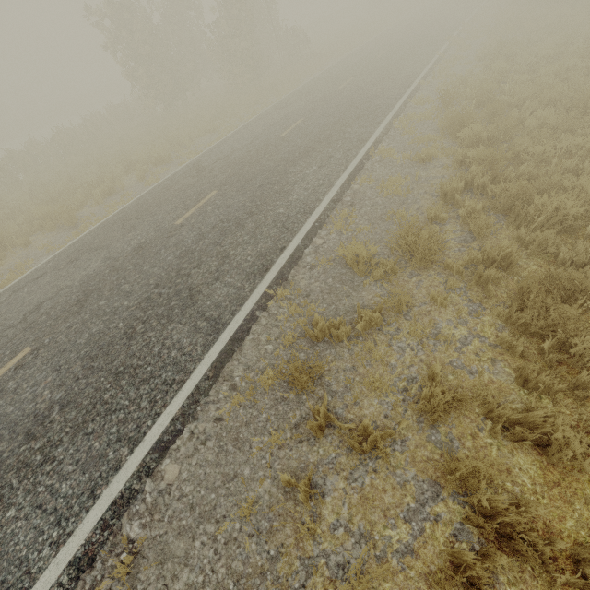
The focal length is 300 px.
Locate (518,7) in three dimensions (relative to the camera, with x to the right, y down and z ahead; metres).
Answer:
(13.18, -16.93, 17.39)

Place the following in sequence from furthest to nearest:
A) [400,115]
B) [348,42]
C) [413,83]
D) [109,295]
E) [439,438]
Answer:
[348,42] > [413,83] > [400,115] > [109,295] > [439,438]

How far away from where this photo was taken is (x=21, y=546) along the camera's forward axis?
3199mm

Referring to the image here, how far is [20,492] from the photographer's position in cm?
360

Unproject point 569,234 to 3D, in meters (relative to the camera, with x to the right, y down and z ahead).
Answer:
(4.65, -1.02, 5.00)

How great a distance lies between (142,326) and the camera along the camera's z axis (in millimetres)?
5230

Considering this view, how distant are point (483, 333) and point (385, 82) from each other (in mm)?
13765

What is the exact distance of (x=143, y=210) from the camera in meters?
9.16

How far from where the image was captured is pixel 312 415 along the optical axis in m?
3.66

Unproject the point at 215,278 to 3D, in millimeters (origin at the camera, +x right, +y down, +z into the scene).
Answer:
(-1562, -316, 5777)

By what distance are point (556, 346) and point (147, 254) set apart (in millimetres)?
7653

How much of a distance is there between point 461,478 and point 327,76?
20.4 metres

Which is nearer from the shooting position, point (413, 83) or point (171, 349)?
point (171, 349)

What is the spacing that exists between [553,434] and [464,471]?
1.03 metres

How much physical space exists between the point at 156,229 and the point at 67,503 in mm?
6212

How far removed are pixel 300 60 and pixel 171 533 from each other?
102 feet

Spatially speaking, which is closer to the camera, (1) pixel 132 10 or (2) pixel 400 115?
(2) pixel 400 115

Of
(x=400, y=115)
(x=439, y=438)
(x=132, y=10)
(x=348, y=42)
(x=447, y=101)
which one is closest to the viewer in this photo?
(x=439, y=438)

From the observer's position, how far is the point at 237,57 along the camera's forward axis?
19.3 m

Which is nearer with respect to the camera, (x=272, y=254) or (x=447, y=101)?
(x=272, y=254)

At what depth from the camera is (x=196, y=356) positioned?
14.9ft

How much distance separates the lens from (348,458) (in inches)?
127
